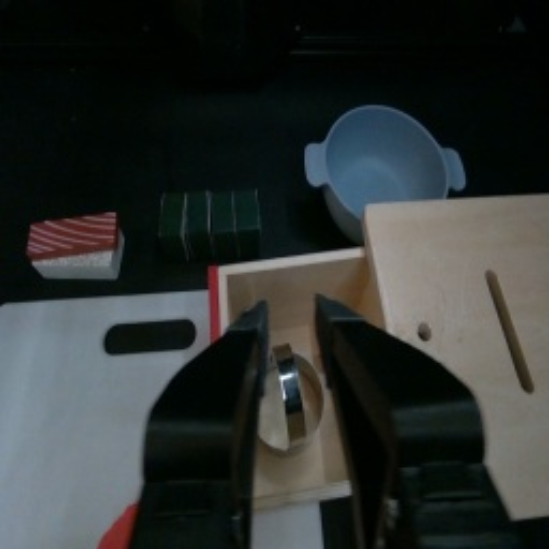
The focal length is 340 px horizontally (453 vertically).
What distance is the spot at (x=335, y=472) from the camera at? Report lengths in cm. The spot at (x=335, y=472) sits about 26 cm away.
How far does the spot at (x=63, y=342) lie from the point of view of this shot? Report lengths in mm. That's 306 mm.
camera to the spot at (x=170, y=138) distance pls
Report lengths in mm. Looks like 408 mm.
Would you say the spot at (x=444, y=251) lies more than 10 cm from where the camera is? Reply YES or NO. YES.
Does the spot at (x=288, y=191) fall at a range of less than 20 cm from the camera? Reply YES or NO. NO.
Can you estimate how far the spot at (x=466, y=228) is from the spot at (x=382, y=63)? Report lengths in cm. They're about 32 cm apart.
